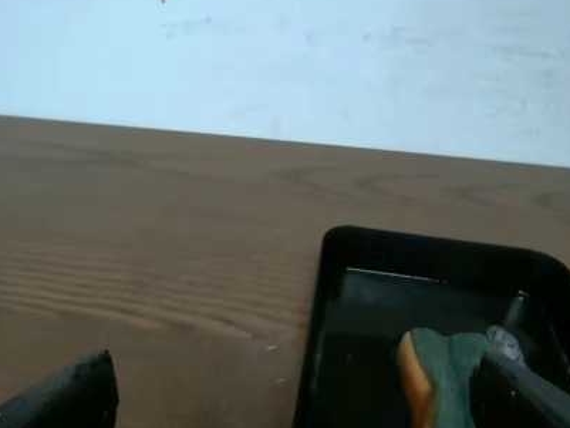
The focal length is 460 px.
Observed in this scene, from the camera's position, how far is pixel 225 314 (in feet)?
1.109

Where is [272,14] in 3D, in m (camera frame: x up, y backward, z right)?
(0.231, -0.536, -0.015)

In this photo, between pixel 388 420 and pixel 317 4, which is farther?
pixel 317 4

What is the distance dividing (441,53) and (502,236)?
0.768ft

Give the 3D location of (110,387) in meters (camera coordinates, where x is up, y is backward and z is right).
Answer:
(-0.037, -0.099, -0.037)

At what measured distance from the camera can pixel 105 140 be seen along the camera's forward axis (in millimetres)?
583

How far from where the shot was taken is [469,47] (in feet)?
1.761

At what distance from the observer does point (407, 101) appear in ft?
1.888

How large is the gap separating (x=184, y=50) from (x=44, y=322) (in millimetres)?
369

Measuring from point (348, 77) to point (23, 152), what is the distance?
1.294 feet

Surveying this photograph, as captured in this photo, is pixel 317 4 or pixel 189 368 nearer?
pixel 189 368

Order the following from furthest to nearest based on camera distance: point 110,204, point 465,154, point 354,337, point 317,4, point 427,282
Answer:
point 465,154 → point 317,4 → point 110,204 → point 427,282 → point 354,337

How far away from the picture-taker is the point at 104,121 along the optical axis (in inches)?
24.49

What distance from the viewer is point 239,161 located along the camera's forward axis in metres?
0.556

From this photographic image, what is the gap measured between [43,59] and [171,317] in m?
0.431

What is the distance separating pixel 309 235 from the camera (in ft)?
1.416

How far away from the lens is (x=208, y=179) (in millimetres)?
509

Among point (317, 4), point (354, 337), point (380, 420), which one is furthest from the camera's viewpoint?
point (317, 4)

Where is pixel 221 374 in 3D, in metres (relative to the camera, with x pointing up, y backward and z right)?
(-0.102, -0.293, -0.040)

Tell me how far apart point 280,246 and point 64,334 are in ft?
0.602

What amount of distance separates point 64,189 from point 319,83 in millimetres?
316

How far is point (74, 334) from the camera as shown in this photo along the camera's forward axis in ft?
1.028
